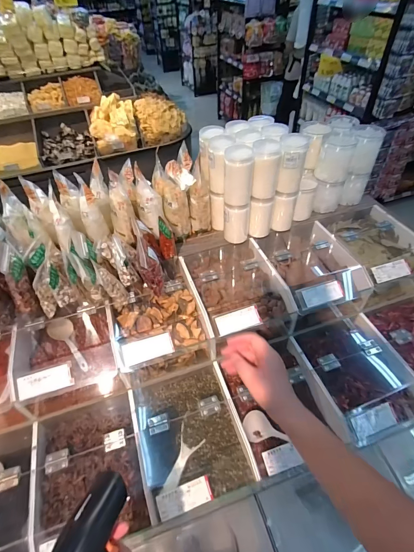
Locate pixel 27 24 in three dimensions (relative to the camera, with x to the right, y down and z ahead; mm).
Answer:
(-1253, -1752, 2014)

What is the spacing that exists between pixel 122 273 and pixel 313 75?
8.304ft

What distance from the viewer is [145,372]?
0.665 m

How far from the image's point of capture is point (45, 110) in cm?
222.0

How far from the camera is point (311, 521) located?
791 millimetres

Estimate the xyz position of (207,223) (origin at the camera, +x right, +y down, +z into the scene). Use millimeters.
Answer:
(0, -140, 809)

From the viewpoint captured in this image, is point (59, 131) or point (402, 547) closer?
point (402, 547)

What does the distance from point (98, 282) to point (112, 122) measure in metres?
1.990

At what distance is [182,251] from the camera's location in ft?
2.607

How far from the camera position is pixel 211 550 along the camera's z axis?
776mm

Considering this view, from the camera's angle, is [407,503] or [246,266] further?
[246,266]

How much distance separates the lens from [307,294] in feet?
2.280

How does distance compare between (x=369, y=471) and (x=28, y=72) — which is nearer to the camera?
(x=369, y=471)

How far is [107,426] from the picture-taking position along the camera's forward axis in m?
0.658

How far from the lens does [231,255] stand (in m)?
0.823

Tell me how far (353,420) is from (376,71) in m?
2.138

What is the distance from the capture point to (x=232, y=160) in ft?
2.088

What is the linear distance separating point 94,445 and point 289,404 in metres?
0.416

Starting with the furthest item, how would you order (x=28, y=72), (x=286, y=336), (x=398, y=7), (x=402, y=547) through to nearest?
(x=28, y=72) > (x=398, y=7) > (x=286, y=336) > (x=402, y=547)

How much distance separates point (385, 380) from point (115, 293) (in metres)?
0.621

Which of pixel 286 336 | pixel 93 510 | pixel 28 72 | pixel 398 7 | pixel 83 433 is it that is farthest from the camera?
pixel 28 72

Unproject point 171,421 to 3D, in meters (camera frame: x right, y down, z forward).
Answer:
(-0.077, 0.312, 0.665)

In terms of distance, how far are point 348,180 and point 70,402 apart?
874mm
